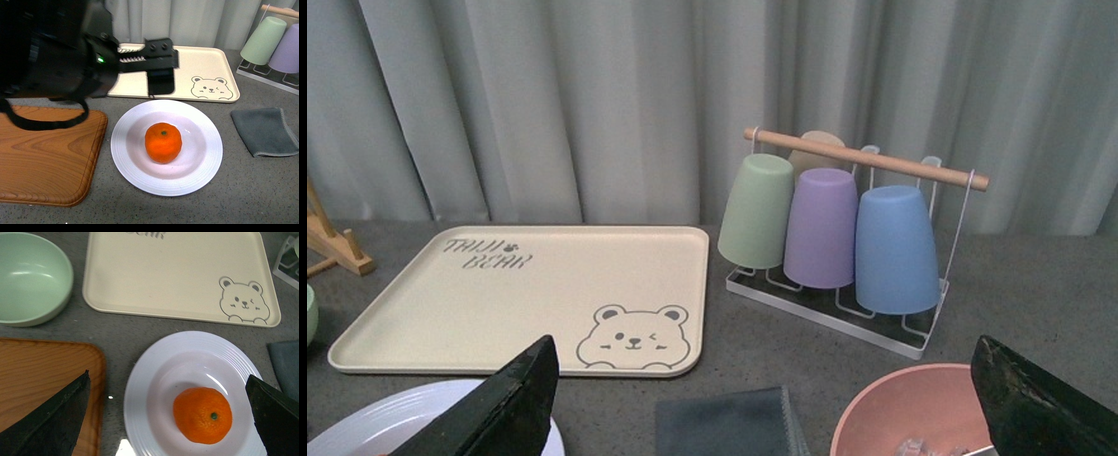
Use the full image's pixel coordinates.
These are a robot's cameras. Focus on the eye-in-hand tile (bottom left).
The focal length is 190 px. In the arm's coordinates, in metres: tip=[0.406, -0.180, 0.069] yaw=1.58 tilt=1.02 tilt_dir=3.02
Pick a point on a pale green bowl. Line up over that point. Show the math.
Pale green bowl: at (28, 279)
Spot straight below the gripper: (129, 415)
Offset right in the image ≈ -0.171 m
Offset up in the image ≈ 0.193 m
Image right, in the arm's axes = (cos(yaw), sin(yaw)) = (cos(1.58), sin(1.58)) = (-0.009, 1.000)
Image up, in the arm's axes = (-sin(yaw), cos(yaw)) = (-1.000, -0.009)
Move = offset right * image right + offset up * image up = -0.171 * (-0.009, 1.000) + 0.193 * (-1.000, -0.009) = (-0.191, -0.173) m
Target = tip + move = (0.406, -0.180) + (-0.191, -0.173) = (0.215, -0.353) m
Distance to move = sqrt((-0.191)^2 + (-0.173)^2) = 0.258 m
Lined up already (within 0.02 m)? 0.258 >= 0.02, so no
